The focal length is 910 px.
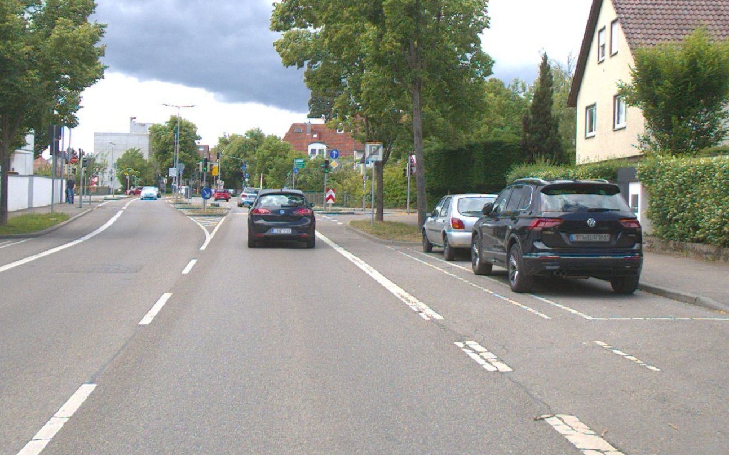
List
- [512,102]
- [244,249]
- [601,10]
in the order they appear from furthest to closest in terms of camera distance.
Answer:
[512,102]
[601,10]
[244,249]

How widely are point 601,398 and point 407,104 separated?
81.4 feet

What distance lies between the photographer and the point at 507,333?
992cm

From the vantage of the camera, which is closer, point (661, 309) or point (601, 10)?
point (661, 309)

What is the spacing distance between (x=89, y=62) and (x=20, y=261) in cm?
923

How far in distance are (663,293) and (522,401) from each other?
765cm

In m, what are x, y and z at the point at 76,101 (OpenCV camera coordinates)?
(-9.58, -3.99, 29.73)

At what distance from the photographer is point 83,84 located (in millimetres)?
26994

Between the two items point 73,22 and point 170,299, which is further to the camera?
point 73,22

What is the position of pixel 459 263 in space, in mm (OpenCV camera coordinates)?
(1932, 710, 18852)

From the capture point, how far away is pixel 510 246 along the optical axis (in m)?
14.2

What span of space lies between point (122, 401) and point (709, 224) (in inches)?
526

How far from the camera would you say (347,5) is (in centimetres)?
2431

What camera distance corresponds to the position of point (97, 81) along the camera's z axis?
2748 centimetres

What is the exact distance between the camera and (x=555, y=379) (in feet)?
25.1

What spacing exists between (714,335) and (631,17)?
86.9 feet

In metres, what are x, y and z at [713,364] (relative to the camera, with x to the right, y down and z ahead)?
(3.11, 1.16, 8.35)

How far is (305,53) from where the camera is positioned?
31.5 m

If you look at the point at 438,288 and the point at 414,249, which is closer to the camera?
the point at 438,288

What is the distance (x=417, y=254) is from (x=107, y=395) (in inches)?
594

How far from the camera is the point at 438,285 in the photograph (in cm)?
1483

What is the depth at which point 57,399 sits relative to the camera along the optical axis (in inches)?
261

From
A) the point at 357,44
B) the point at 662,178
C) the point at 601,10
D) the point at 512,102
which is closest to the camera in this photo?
the point at 662,178
